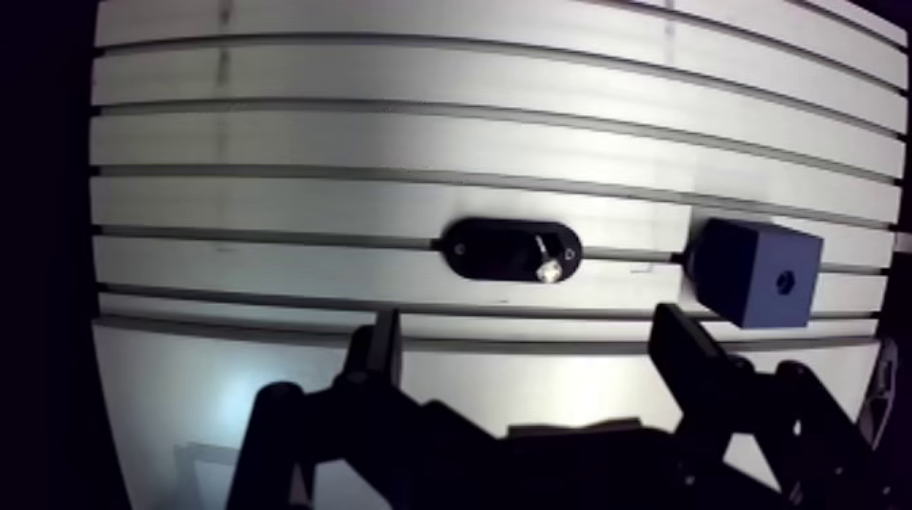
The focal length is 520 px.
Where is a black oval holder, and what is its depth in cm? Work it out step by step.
Location: (512, 248)
Endpoints: (432, 246), (582, 253)
Apparent span = sqrt((582 - 432)^2 + (253 - 246)^2) = 150 px
Actual span ≈ 11.4 cm
Distance = focal length * actual span / apparent span = 520 * 11.4 / 150 = 39.5 cm
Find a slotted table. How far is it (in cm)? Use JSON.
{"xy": [339, 134], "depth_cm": 36.5}
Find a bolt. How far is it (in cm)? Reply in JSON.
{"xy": [548, 271], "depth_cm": 36.9}
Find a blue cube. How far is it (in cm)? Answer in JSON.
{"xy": [753, 271], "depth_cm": 33.1}
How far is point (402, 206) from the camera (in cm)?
37.9
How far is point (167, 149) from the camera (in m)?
0.359
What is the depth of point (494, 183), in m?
0.385
